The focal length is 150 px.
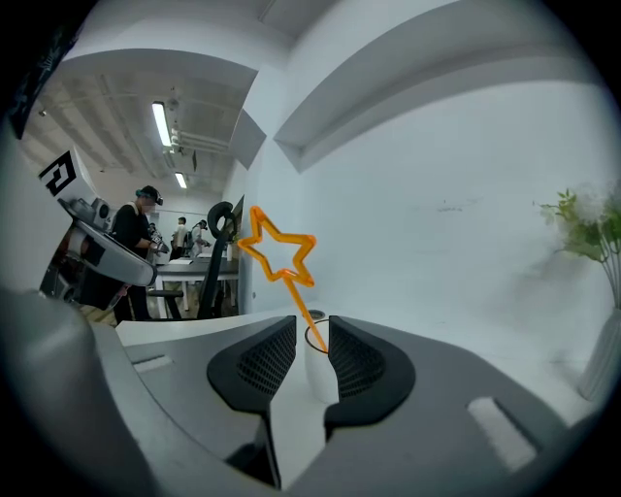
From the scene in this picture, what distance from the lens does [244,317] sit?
364mm

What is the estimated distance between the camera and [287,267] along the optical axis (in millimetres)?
654

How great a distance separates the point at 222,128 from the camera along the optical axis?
213.2cm

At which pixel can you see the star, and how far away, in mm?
(277,253), 627 mm

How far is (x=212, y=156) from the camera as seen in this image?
9.486 ft

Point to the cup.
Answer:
(319,373)

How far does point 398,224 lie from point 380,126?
304mm

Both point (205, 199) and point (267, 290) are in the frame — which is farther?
point (205, 199)

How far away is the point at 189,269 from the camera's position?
97.9cm

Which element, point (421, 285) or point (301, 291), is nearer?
point (421, 285)

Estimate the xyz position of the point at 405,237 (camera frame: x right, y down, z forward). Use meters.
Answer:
(0.214, -0.021, 0.304)

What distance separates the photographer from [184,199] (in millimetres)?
4238

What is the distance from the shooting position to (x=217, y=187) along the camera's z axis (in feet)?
15.28

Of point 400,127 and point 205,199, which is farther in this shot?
point 205,199

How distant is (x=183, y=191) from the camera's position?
4.17 metres

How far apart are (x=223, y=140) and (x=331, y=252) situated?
3.57m

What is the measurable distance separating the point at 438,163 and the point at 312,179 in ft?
1.54

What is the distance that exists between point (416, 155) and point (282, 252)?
1.912 feet

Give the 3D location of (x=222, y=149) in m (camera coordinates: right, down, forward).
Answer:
(-1.843, -1.992, 2.433)
